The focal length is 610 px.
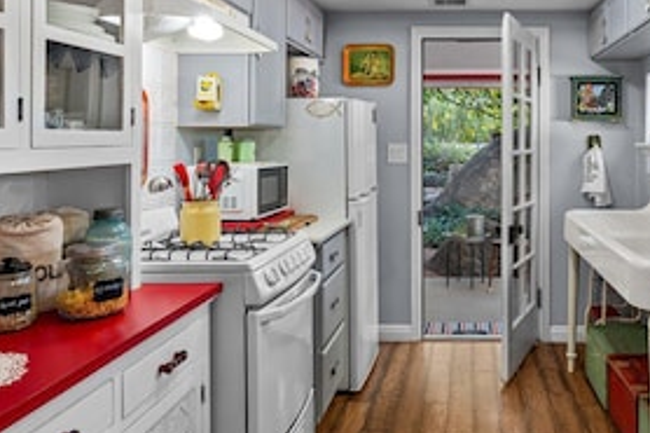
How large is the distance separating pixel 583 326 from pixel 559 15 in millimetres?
2145

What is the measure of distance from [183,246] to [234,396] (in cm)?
58

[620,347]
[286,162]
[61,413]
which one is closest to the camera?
[61,413]

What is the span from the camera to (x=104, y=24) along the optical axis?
1.91 metres

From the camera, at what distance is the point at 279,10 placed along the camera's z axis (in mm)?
3138

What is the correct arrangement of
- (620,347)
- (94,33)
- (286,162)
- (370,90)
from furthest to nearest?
(370,90)
(286,162)
(620,347)
(94,33)

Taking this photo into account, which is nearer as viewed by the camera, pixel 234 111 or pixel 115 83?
pixel 115 83

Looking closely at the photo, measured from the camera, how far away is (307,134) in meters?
3.38

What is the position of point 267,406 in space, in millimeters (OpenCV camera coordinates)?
(-155, 610, 2213)

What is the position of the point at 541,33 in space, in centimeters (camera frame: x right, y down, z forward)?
(148, -125, 388)

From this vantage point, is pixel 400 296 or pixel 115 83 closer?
pixel 115 83

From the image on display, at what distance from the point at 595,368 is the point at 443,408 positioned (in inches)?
32.1

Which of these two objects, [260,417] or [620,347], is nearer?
[260,417]

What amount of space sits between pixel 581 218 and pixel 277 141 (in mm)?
1714

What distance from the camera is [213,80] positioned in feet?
9.35

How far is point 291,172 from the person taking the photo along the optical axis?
3.43 m

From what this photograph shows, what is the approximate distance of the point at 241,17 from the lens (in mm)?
2411

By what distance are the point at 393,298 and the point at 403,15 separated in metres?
1.94

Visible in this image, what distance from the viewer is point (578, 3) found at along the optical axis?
3569mm

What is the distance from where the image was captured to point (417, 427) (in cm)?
305

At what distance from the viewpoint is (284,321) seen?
2296mm

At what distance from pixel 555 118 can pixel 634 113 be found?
1.81 ft

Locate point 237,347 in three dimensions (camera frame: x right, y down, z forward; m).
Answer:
(-0.25, 0.40, 2.14)
